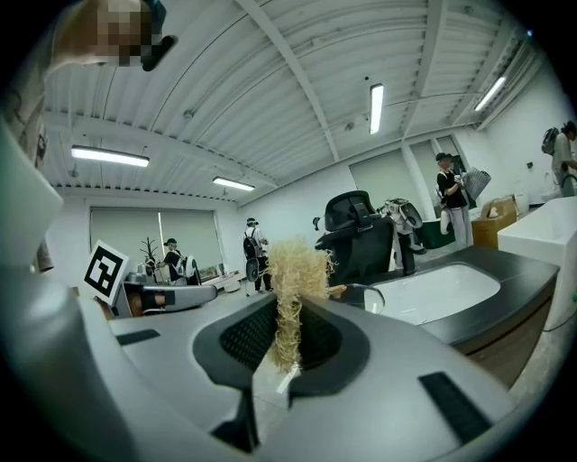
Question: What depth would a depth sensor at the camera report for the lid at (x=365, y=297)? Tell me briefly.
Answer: Along the camera's viewing axis, the lid at (x=365, y=297) is 0.44 m out.

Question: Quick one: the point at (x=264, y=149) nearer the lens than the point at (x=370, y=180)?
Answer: yes

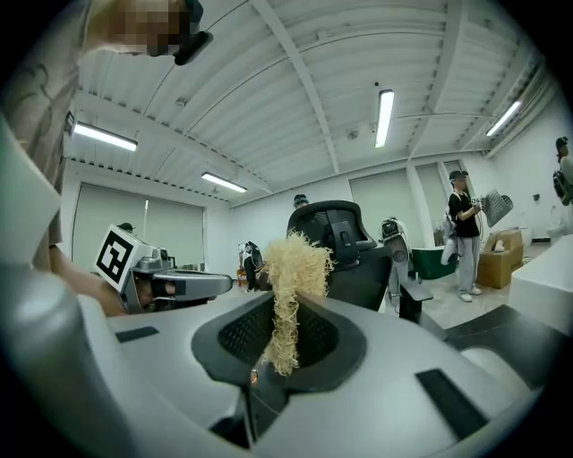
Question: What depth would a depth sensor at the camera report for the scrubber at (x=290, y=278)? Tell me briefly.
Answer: Along the camera's viewing axis, the scrubber at (x=290, y=278) is 0.10 m out.

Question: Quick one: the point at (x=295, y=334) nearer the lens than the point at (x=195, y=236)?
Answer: yes

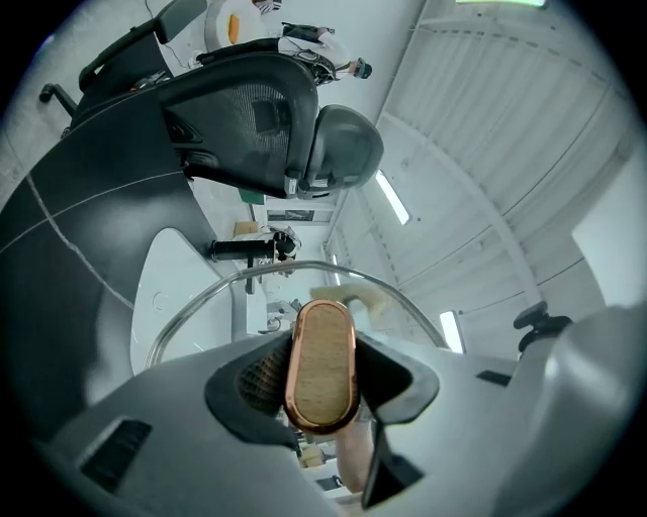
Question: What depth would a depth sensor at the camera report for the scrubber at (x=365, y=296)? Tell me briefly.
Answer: Along the camera's viewing axis, the scrubber at (x=365, y=296) is 0.17 m out.

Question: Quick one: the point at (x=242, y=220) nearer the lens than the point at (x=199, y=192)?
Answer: no

